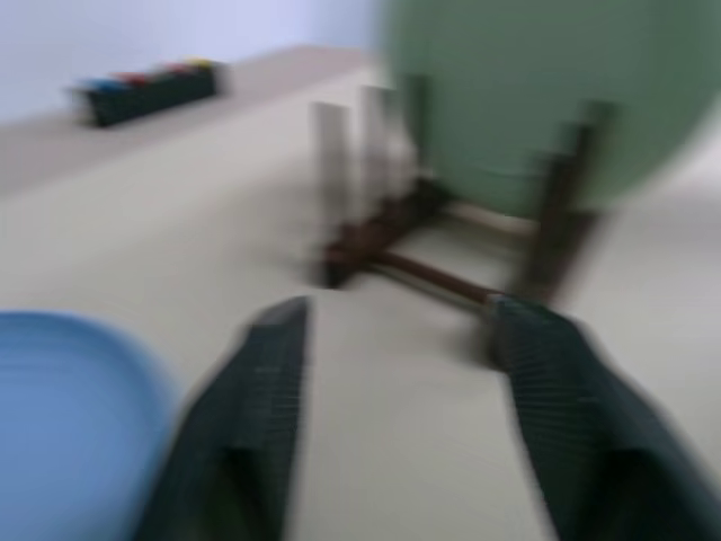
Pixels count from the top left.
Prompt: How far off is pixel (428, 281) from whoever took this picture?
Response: Estimated at 0.249m.

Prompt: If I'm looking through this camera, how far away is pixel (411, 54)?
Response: 0.263m from the camera.

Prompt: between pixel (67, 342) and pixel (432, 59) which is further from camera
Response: I think pixel (432, 59).

